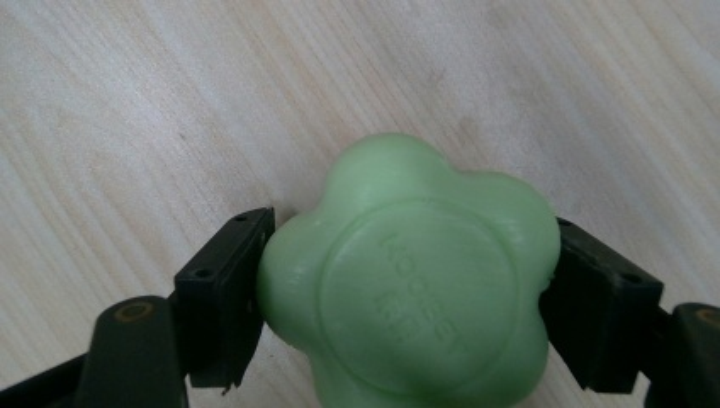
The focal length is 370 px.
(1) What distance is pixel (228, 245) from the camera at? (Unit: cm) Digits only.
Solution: 7.3
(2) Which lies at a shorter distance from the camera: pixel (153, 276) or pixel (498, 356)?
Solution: pixel (498, 356)
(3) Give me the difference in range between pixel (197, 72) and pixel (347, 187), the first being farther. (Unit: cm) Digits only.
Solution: 3.9
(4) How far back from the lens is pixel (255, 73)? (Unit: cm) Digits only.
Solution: 10.2
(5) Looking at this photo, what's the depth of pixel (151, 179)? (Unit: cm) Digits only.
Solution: 10.4
